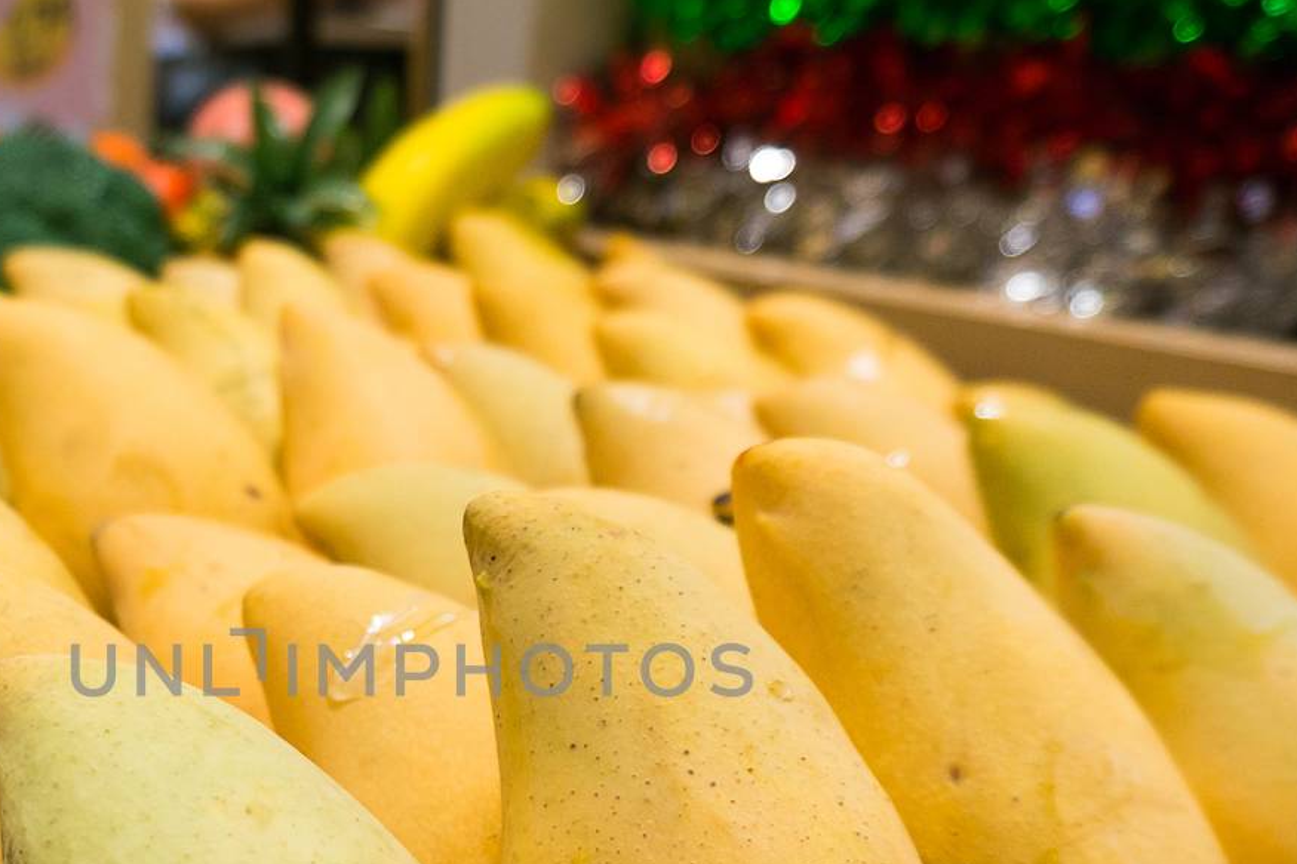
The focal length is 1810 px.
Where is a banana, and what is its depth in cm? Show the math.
Location: (452, 160)
Edge pixels: (374, 226), (543, 92)
Apparent span = √((543 - 374)² + (226 - 92)²) = 216 px
Actual span ≈ 12.1 cm
Distance = focal length · actual span / apparent span = 1810 · 12.1 / 216 = 101.4 cm
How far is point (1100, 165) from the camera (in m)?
0.903
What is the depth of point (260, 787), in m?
0.373
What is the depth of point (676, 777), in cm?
38.7
